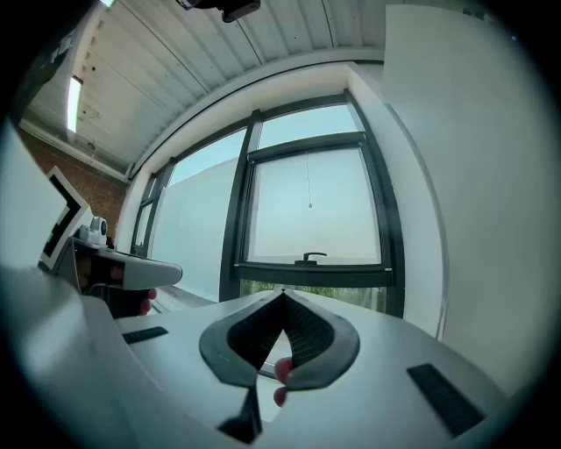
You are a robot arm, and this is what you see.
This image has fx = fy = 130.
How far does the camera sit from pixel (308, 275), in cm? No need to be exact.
63 centimeters.
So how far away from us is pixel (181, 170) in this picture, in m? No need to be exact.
1.57 meters.
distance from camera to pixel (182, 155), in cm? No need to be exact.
164 centimeters.
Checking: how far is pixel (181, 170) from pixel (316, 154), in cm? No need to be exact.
188 centimeters.
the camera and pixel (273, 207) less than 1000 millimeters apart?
Yes.
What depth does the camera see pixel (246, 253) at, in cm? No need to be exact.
82 centimeters.
